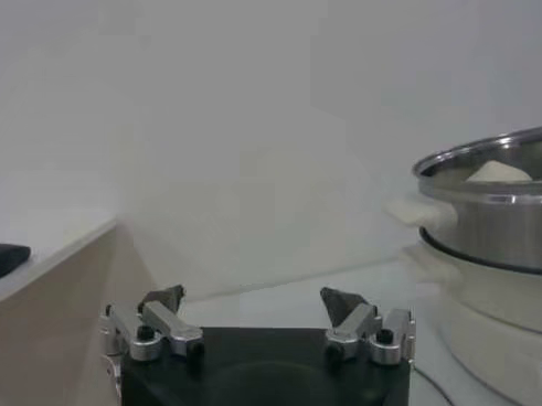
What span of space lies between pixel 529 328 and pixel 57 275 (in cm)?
79.1

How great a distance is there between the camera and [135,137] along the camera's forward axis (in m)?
0.665

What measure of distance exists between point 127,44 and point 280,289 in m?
0.528

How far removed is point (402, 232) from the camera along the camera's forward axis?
702 millimetres

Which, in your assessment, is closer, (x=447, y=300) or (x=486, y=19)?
(x=447, y=300)

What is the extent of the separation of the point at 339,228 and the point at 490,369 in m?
0.361

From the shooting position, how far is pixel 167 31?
62.1 cm

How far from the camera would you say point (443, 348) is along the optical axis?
0.454 meters

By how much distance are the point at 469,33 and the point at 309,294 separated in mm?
511

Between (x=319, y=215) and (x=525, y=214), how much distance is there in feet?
1.348

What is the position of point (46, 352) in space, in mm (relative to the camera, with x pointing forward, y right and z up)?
(785, -514, -343)

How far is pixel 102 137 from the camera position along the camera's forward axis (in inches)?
26.21

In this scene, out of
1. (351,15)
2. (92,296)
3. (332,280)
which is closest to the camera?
(351,15)

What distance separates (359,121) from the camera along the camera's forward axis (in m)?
0.655

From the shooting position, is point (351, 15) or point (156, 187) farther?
point (156, 187)

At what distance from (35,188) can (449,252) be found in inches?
28.68

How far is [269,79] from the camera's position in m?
0.639

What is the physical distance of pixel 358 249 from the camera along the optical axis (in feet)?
2.330

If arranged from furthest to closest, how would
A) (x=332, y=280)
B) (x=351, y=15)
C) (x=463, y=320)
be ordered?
(x=332, y=280) → (x=351, y=15) → (x=463, y=320)

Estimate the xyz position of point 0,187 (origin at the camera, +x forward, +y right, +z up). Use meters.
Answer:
(0.692, -0.552, 0.033)

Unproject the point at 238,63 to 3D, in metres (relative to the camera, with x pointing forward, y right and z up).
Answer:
(0.633, -0.057, 0.244)

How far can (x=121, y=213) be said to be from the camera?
70.2 centimetres
